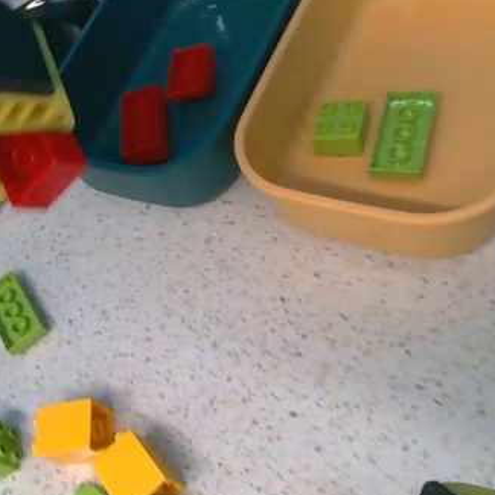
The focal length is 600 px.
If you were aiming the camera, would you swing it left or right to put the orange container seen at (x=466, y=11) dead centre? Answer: right
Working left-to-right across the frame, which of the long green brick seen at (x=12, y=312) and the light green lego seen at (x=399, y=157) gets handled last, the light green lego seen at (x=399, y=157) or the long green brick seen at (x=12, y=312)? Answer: the light green lego
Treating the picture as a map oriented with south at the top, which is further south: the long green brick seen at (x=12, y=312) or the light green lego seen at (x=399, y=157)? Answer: the light green lego
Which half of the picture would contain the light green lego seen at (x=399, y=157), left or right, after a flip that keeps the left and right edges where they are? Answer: right
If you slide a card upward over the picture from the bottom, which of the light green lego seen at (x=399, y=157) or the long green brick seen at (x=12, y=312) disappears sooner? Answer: the long green brick
